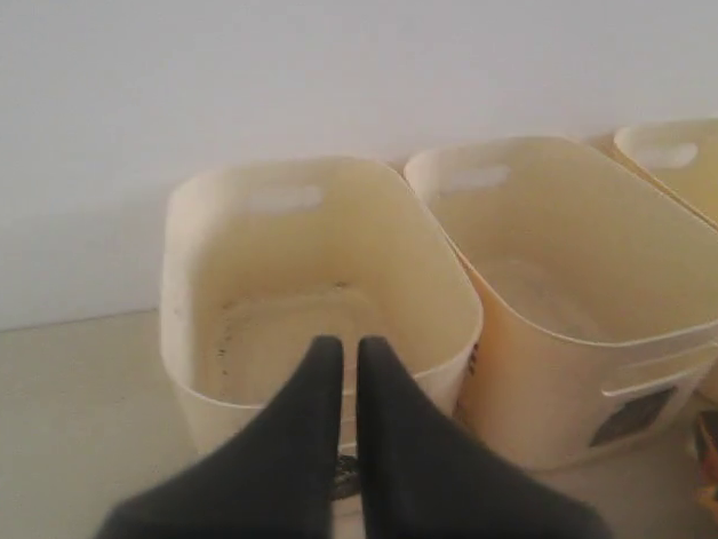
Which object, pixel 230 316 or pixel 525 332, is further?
pixel 230 316

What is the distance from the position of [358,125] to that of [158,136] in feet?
0.52

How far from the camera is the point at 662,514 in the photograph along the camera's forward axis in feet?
1.29

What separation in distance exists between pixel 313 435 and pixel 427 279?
0.31m

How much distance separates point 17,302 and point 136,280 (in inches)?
3.87

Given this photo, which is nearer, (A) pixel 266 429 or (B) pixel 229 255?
(A) pixel 266 429

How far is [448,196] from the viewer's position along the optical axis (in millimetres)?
504

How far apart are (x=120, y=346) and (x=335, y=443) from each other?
1.539ft

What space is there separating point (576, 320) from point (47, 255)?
461 mm

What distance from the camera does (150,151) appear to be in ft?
1.43

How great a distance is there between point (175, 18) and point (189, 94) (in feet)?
0.18

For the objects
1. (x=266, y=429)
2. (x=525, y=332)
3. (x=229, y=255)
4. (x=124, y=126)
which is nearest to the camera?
(x=266, y=429)

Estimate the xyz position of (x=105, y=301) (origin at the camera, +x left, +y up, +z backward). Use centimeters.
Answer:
(23.0, -2.9, -51.6)

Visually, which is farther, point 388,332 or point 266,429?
point 388,332

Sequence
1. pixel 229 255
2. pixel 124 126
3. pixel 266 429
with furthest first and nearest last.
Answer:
pixel 229 255 → pixel 124 126 → pixel 266 429

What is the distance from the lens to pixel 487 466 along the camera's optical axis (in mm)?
70

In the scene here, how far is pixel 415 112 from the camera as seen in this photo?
47.2 cm

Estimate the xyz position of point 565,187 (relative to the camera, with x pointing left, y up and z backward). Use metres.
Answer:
(-0.186, 0.075, -0.508)

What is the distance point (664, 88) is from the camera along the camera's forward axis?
522 mm

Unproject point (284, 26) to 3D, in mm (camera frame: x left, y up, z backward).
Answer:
(54, 175, -400)

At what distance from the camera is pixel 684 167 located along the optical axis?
0.57 meters

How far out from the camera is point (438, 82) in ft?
1.51

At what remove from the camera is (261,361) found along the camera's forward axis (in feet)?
1.60
